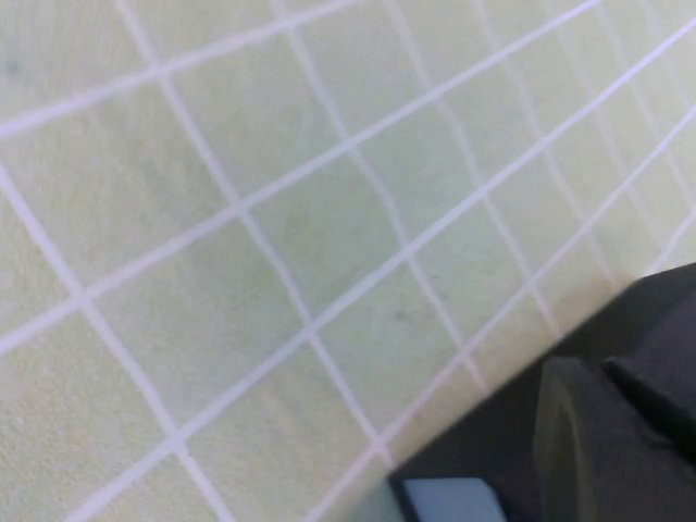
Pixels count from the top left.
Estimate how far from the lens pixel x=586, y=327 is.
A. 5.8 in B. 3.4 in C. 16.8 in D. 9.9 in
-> D.
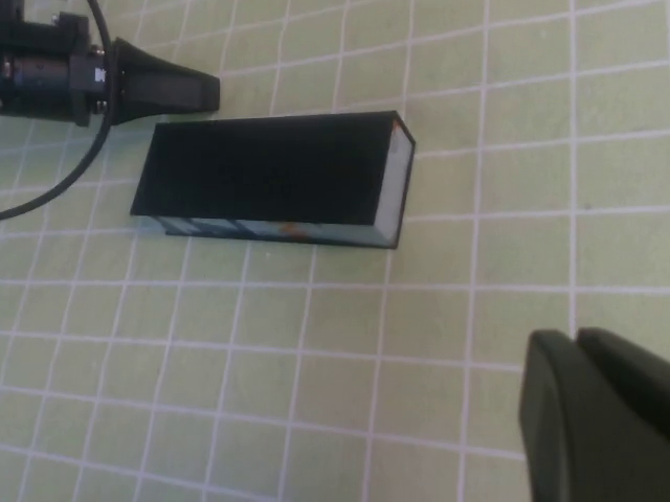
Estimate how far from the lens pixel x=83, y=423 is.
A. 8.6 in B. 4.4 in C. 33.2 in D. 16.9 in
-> D.
